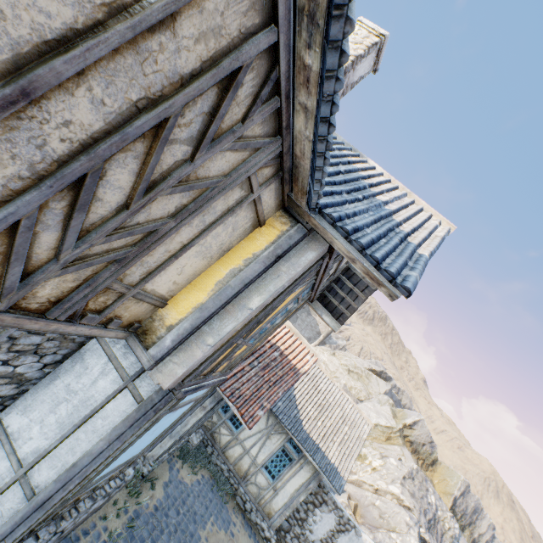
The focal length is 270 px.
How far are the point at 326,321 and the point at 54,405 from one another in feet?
20.1

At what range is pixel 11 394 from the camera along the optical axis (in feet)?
12.7

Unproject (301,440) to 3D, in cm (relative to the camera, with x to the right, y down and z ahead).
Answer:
(129, 725, 1162)

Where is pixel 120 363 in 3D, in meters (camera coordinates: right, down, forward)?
(-2.30, 1.40, 4.12)

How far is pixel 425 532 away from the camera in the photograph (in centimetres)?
1942

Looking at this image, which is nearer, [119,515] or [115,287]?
[115,287]

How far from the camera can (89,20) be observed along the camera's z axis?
1.22m

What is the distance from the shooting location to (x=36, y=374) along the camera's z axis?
3943mm

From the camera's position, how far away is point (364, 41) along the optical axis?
6.59 metres

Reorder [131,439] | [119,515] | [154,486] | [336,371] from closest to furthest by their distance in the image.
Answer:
1. [131,439]
2. [119,515]
3. [154,486]
4. [336,371]

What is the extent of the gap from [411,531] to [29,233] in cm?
2465

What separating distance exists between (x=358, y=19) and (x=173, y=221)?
779 cm

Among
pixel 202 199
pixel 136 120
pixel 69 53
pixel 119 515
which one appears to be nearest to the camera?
pixel 69 53

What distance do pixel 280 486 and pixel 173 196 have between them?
13363 millimetres

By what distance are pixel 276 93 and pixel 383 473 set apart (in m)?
27.7

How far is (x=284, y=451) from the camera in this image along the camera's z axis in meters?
11.9

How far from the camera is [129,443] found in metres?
4.17

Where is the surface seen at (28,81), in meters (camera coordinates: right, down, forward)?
(-1.08, -0.84, 1.20)

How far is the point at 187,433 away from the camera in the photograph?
32.5 ft

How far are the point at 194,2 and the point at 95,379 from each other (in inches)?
183

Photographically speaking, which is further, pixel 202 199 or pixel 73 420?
pixel 73 420

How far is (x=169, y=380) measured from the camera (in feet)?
11.7

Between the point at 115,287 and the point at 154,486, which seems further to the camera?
the point at 154,486
